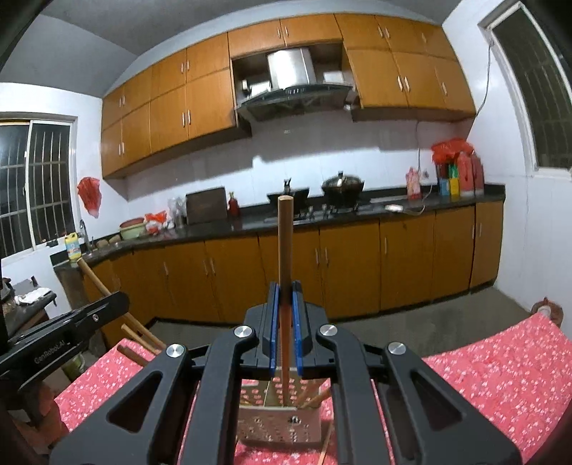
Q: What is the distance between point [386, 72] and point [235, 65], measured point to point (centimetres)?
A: about 119.2 cm
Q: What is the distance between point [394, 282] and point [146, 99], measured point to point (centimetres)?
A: about 251.2 cm
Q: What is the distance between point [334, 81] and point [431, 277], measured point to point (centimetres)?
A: about 177.8 cm
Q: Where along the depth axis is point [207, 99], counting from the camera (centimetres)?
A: about 139.4 cm
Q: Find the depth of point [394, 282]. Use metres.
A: about 1.314 m
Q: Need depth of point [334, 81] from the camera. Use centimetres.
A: about 158.1 cm
